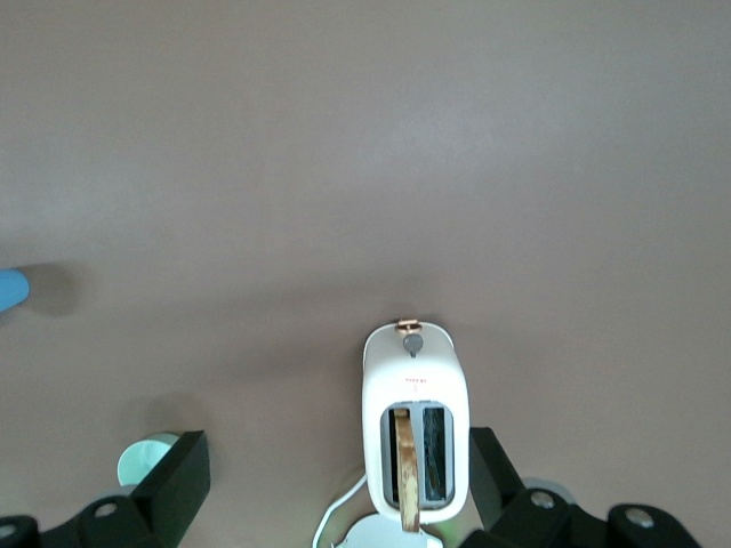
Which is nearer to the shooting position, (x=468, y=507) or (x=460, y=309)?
(x=460, y=309)

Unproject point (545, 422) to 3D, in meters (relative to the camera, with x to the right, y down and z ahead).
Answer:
(0.280, 0.233, 0.695)

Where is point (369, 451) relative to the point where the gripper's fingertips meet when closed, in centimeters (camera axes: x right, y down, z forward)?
(1.2, 16.0, 38.6)

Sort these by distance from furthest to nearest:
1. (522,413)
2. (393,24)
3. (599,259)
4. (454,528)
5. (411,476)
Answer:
(454,528) > (522,413) > (599,259) > (393,24) > (411,476)

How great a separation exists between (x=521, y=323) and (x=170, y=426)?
594 millimetres

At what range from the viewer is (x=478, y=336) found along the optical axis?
67.6cm

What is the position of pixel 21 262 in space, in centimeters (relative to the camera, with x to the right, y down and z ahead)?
(-55.3, -2.2, 69.7)

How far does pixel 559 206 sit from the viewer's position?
635 millimetres

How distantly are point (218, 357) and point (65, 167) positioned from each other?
14.64 inches

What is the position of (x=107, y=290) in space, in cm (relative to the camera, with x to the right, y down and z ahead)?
(-41.4, 2.3, 69.8)

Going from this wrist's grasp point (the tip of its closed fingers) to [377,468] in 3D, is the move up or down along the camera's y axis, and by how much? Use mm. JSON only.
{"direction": "down", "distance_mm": 181}

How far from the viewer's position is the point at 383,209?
0.650m

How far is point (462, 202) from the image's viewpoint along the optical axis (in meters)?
0.642

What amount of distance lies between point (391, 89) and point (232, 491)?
69.7 cm

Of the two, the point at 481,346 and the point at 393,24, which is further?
the point at 481,346

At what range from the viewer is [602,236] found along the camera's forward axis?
63.9 centimetres

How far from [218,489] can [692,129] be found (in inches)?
36.10

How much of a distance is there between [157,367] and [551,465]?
658 millimetres

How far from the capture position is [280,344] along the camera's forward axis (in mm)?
697

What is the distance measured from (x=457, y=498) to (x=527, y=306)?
0.288 meters

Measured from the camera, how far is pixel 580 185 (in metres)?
0.627

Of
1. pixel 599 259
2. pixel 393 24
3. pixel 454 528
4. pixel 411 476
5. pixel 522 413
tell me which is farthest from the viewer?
pixel 454 528

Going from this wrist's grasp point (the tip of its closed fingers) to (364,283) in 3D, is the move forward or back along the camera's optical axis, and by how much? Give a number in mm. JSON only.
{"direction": "forward", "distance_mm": 508}

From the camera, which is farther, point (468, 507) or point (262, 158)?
point (468, 507)

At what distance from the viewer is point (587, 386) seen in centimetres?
68.1

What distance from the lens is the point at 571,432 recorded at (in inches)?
27.37

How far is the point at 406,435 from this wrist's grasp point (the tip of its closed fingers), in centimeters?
37.5
